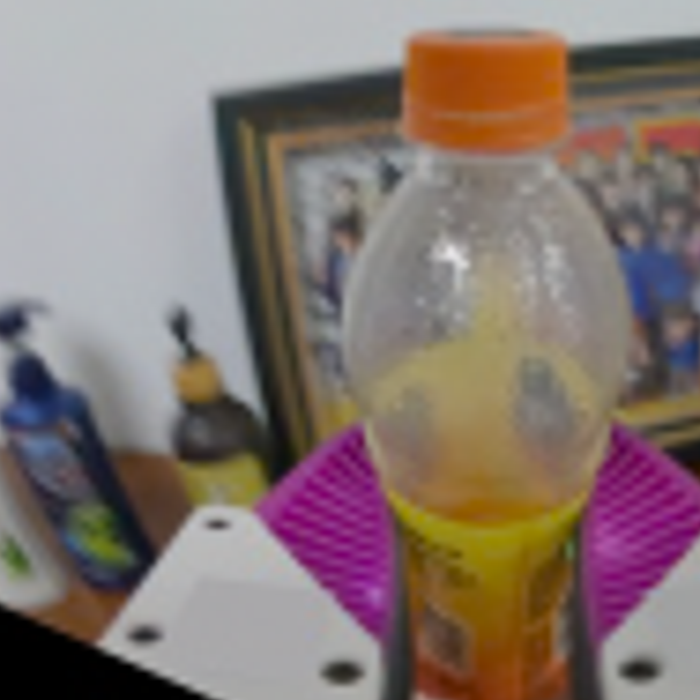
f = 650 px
A string stretched from point (x=85, y=309) to point (x=681, y=271) would measure 55.3 cm.
How much farther point (x=85, y=279) is than point (x=242, y=472) from the camera: 13.7 cm.
Point (x=681, y=271) appears at a camera distance of 46.0 cm.
The depth at point (x=85, y=271) is 60.9 cm.
Of point (x=85, y=309) and point (x=592, y=145), the one farther from the camera is point (x=85, y=309).
The distance of point (x=592, y=145) from point (x=85, y=271) is about 48.3 cm.
Between point (x=636, y=167) and point (x=85, y=279), the distance is 51.7 cm.
